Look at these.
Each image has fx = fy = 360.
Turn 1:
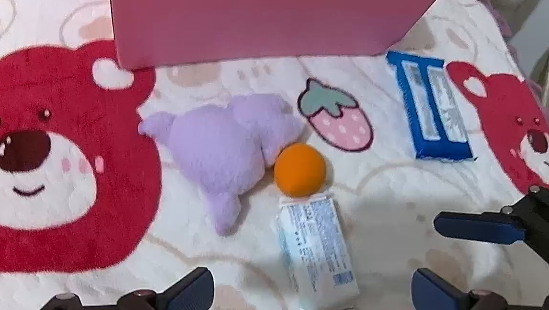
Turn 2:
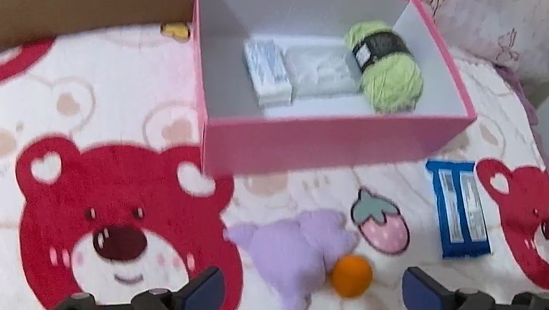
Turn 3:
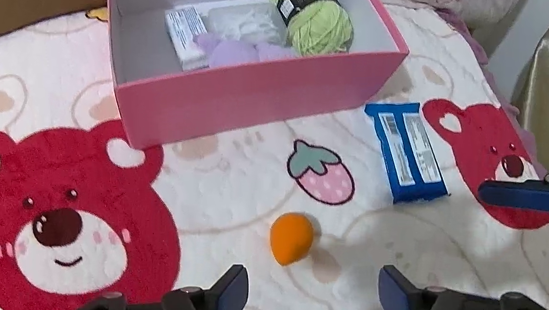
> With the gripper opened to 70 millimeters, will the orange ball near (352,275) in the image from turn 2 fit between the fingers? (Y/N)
Y
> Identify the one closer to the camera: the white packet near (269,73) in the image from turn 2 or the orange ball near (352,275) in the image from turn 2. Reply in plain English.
The orange ball is in front.
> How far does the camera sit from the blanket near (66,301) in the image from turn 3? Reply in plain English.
That's 256 millimeters.
